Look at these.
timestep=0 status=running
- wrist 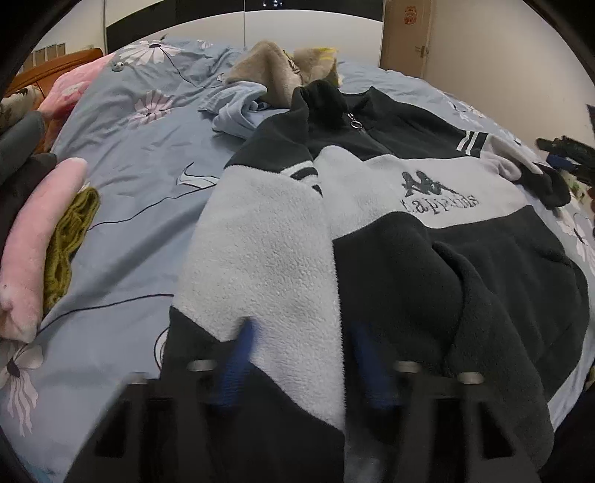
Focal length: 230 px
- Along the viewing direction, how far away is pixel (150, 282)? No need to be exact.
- 155 mm.
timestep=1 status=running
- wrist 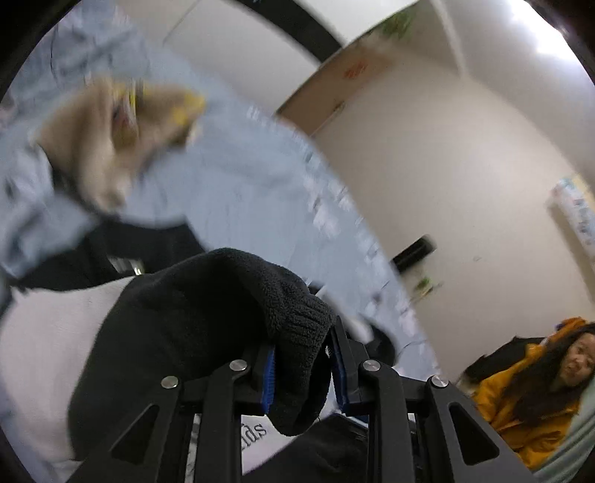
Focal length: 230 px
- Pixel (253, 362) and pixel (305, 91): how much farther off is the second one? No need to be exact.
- 2653 mm.
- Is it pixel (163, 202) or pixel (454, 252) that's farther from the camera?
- Pixel (454, 252).
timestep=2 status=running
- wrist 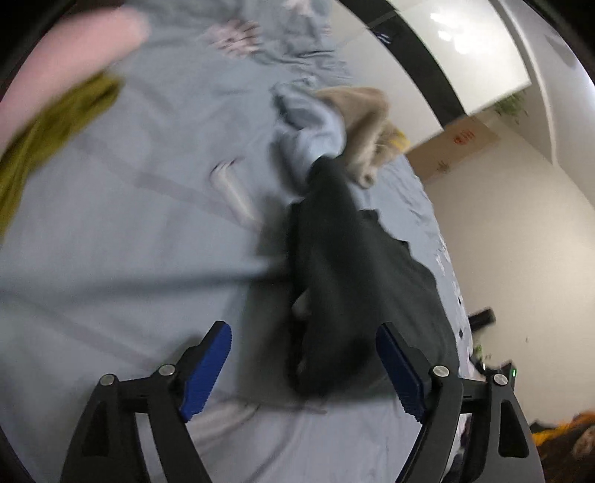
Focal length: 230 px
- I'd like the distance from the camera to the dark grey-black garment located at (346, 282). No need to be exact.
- 154 mm.
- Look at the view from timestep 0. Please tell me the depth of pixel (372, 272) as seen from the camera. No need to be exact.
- 120 mm.
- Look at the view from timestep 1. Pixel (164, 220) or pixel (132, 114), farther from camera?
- Pixel (164, 220).
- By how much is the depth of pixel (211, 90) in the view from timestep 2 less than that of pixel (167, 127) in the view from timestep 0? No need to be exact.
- 121 mm.
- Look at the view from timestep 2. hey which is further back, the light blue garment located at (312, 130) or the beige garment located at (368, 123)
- The beige garment.
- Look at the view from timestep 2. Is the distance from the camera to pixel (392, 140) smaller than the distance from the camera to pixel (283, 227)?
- No.
